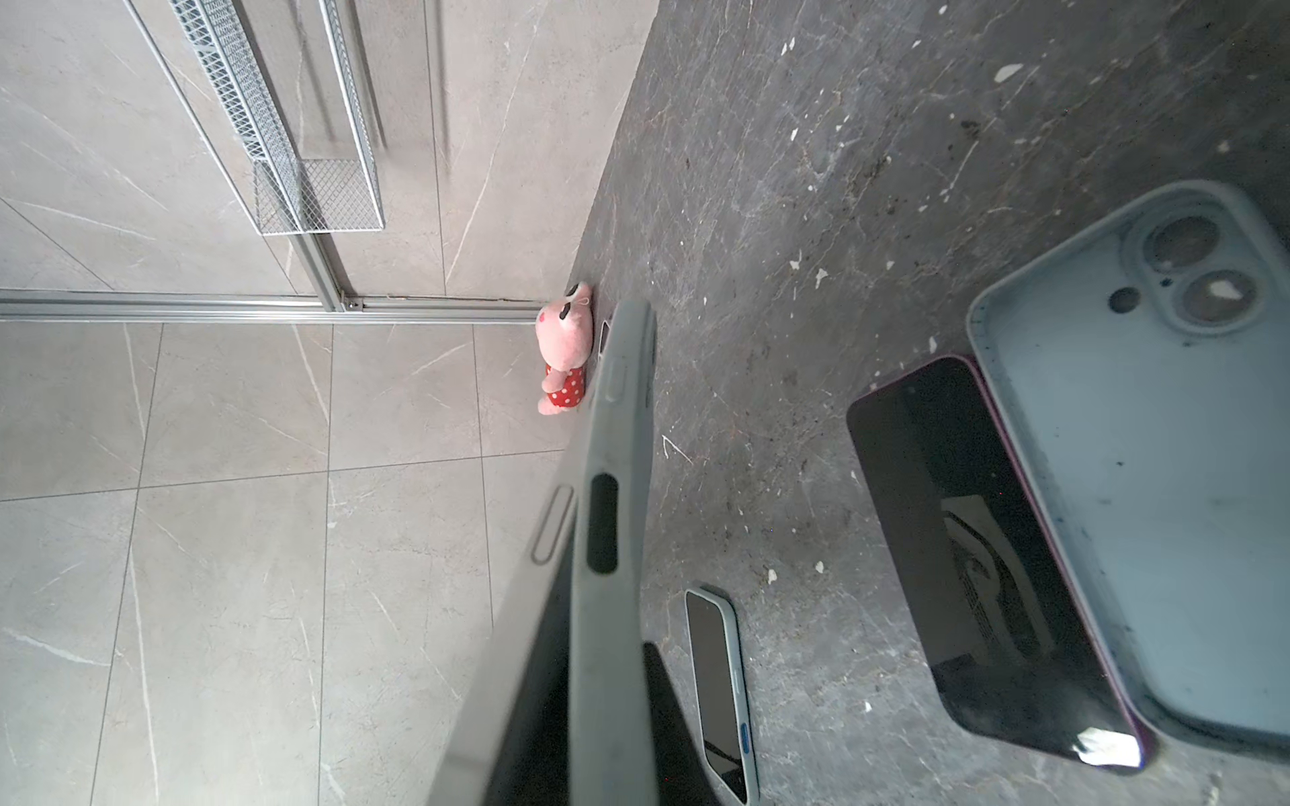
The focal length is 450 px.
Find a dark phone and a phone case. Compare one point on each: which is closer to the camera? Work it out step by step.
Dark phone: pixel (1023, 686), depth ≈ 17.7 cm
Phone case: pixel (1131, 342), depth ≈ 14.8 cm
Comparison: 14.8 < 17.7
Closer: phone case
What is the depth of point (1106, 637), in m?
0.158
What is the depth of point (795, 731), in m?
0.313
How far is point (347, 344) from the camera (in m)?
0.848
